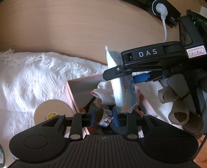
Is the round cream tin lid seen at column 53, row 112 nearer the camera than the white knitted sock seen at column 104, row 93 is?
yes
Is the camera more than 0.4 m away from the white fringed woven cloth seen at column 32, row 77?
no
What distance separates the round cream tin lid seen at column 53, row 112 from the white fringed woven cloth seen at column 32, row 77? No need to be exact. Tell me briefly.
0.16 m
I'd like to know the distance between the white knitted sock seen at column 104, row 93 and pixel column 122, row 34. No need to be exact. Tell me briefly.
About 0.20 m, straight-line.
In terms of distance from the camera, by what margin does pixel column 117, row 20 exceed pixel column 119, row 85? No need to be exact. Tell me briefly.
Pixel column 117, row 20 is farther by 0.08 m.
